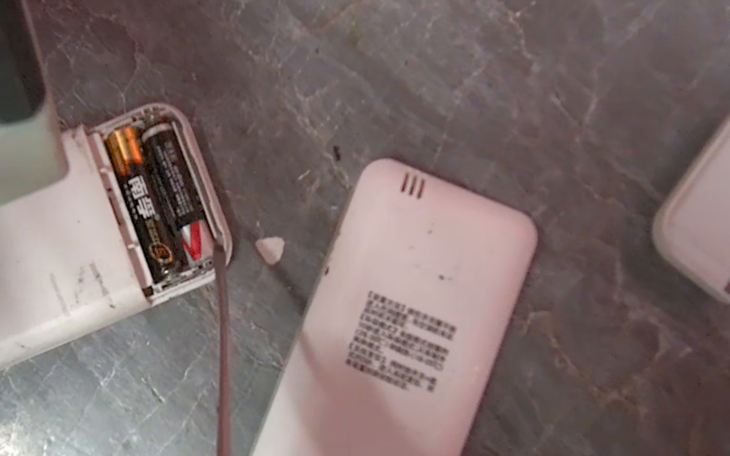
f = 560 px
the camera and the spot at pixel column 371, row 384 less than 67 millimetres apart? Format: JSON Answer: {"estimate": false}
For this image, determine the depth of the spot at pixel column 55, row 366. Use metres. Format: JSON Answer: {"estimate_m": 0.155}
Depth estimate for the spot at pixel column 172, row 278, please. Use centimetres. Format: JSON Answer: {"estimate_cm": 15.8}
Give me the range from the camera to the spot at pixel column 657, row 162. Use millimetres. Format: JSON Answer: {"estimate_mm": 208}
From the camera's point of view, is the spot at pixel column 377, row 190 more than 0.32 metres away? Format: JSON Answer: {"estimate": false}
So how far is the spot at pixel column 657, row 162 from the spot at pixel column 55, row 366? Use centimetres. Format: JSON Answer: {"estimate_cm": 19.7}
